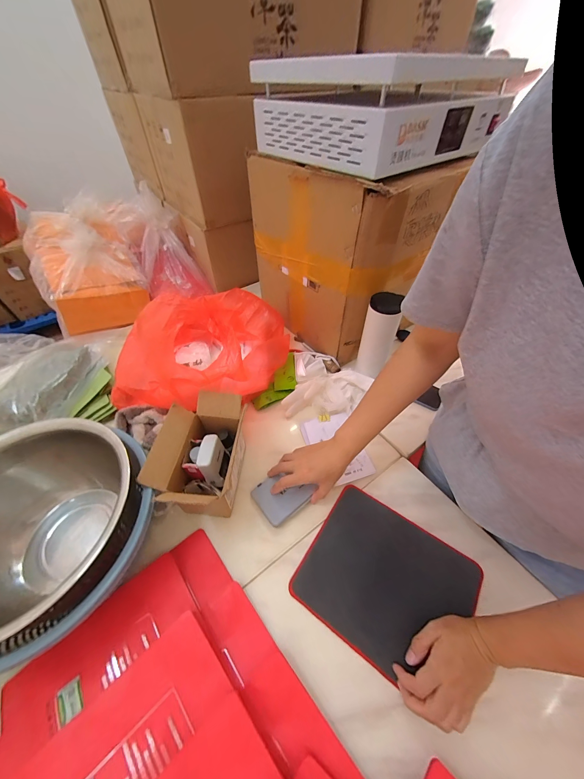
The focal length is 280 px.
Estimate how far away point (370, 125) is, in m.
0.508
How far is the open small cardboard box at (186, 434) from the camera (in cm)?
50.2
